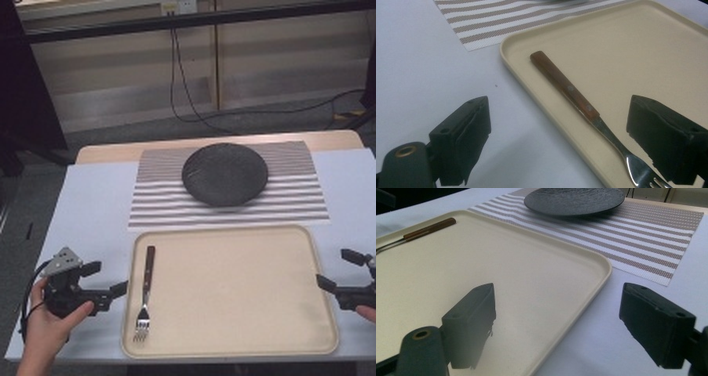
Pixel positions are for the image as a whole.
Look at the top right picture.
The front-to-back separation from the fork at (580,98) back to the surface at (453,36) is 3.9 cm.
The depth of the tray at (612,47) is 24.7 cm.
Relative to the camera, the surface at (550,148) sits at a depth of 14.5 cm.
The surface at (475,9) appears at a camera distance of 25.0 cm.
